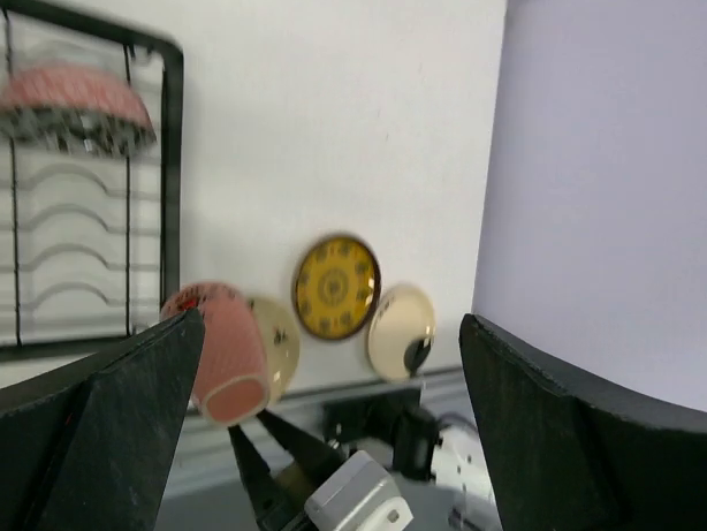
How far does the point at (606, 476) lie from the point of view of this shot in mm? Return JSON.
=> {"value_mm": 65}
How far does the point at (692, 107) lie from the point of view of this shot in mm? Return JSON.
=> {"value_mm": 656}
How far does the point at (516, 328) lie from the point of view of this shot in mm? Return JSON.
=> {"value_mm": 845}
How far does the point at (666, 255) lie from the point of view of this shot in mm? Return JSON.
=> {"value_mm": 671}
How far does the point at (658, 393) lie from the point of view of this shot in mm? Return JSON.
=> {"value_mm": 670}
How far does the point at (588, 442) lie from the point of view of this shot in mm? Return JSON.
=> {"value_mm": 70}
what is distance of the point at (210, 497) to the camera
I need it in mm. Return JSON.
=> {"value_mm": 545}
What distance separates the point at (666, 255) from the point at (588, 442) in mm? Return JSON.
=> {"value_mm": 741}
